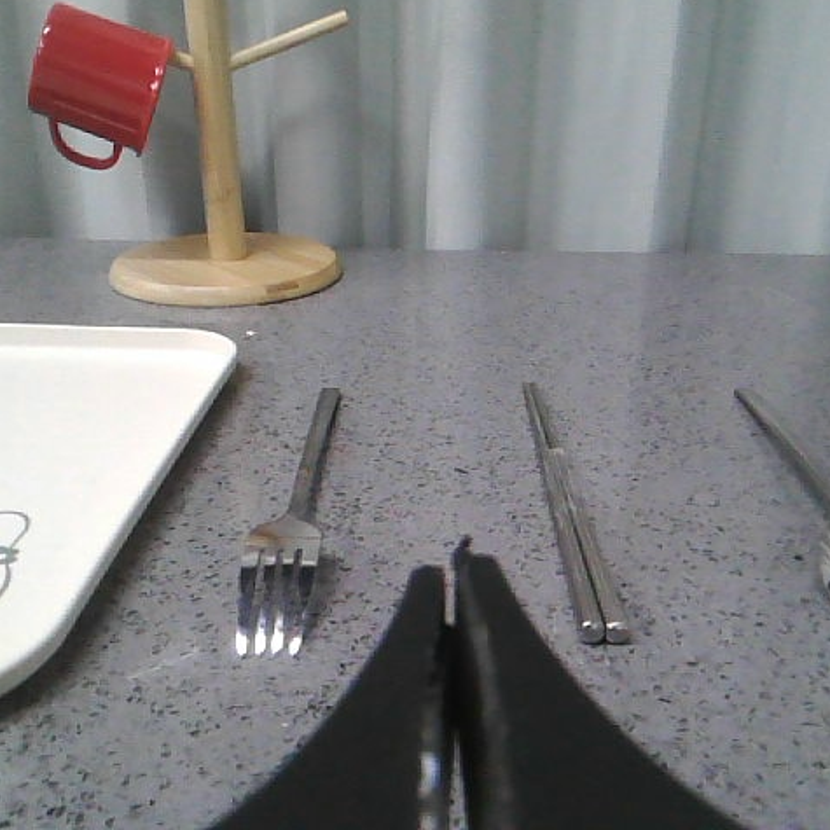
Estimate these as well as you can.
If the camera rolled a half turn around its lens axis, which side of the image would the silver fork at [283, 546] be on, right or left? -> right
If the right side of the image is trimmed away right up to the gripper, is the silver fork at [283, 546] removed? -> no
